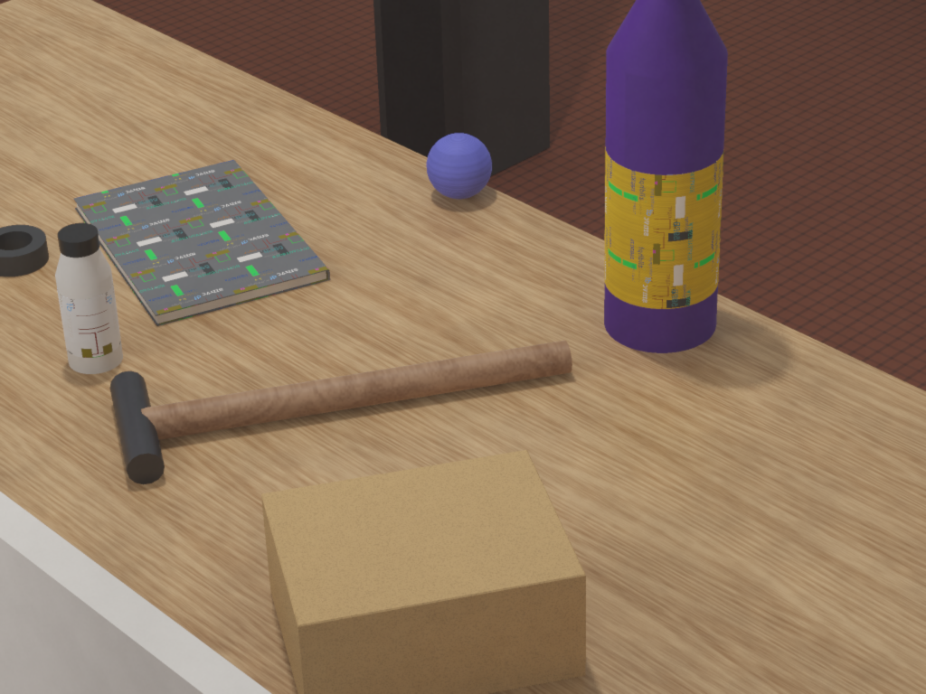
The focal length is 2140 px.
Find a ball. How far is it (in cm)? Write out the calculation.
Position in the image: (458, 165)
Edges: (459, 133), (459, 198)
Size in the image = 198 - 133 = 65 px
Real size: about 5.6 cm
Depth = focal length * real size / size in the image = 2140 * 5.6 / 65 = 184.4 cm
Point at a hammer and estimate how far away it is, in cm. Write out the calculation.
Position in the image: (311, 398)
Edges: (118, 431), (566, 341)
Size in the image = sqrt((566 - 118)^2 + (431 - 341)^2) = 457 px
Real size: about 34.1 cm
Depth = focal length * real size / size in the image = 2140 * 34.1 / 457 = 159.7 cm
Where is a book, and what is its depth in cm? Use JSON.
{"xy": [200, 241], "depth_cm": 179.3}
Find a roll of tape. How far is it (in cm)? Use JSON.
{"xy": [22, 250], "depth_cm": 177.2}
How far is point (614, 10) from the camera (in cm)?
407.1
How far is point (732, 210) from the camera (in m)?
3.409
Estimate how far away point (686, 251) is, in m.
1.603
